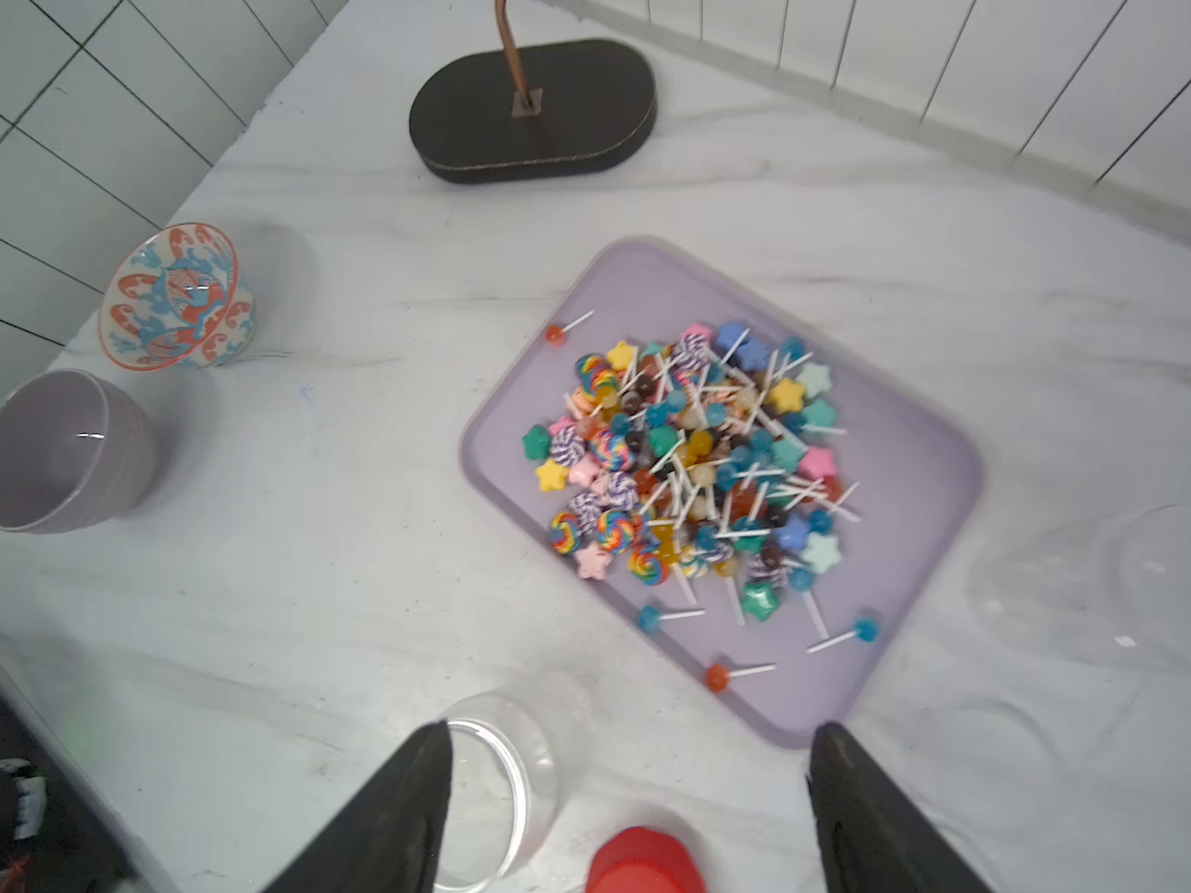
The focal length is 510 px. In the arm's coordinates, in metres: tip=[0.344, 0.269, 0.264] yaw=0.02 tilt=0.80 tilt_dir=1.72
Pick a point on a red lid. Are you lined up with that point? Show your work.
Red lid: at (641, 874)
Where the gripper would land if lowered vertically: (681, 679)
Gap right in the picture ~ -0.023 m
Gap up in the picture ~ -0.091 m
Picture right, in the arm's axes = (cos(yaw), sin(yaw)) = (cos(0.02), sin(0.02)) = (1.000, 0.020)
Picture up, in the arm's axes = (-sin(yaw), cos(yaw)) = (-0.020, 1.000)
Move = gap right * picture right + gap up * picture up = -0.023 * (1.000, 0.020) + (-0.091) * (-0.020, 1.000) = (-0.021, -0.091) m
New position = tip + move = (0.344, 0.269) + (-0.021, -0.091) = (0.323, 0.178) m
Length of the move = sqrt((-0.021)**2 + (-0.091)**2) = 0.093 m
Lined up (within 0.02 m)? 0.093 >= 0.02, so no
